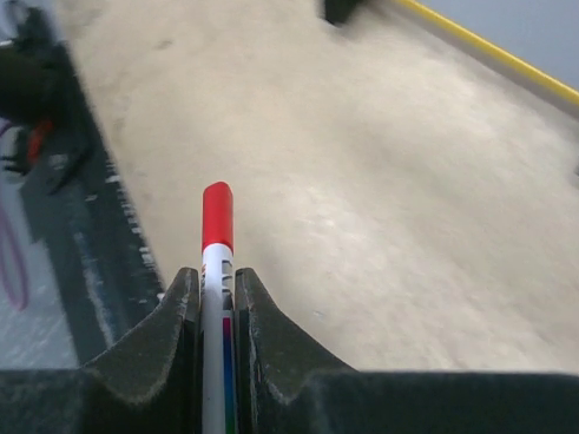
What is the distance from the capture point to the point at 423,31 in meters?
0.261

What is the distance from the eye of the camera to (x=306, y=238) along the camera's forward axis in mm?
287

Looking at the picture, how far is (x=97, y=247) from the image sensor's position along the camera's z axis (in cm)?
39.1

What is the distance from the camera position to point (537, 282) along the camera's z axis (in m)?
0.222

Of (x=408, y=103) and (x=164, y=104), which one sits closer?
(x=408, y=103)

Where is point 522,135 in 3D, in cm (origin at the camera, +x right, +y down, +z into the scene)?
(9.8, -3.5, 23.1)

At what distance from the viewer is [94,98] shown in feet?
1.387

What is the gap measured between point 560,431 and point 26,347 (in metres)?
0.485

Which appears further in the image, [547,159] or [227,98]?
[227,98]

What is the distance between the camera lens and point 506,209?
231 millimetres

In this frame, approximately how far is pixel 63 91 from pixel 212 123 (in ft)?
0.615

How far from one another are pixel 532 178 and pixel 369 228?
0.248ft

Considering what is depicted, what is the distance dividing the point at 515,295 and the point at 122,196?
0.276 metres

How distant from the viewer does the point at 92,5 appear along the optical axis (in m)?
0.439

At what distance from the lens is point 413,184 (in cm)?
25.6

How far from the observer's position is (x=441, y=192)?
0.813 feet

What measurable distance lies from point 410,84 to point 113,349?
216 mm

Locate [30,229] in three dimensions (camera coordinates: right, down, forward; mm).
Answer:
(-242, 12, 452)

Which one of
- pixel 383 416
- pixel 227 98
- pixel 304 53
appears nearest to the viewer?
pixel 383 416

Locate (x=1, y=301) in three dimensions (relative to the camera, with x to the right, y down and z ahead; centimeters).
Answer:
(-28.3, 8.3, 47.1)

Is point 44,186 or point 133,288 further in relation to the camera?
point 44,186

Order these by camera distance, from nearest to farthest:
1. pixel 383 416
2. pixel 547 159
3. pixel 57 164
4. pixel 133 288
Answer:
pixel 383 416 < pixel 547 159 < pixel 133 288 < pixel 57 164

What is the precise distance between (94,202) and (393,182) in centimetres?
24.9
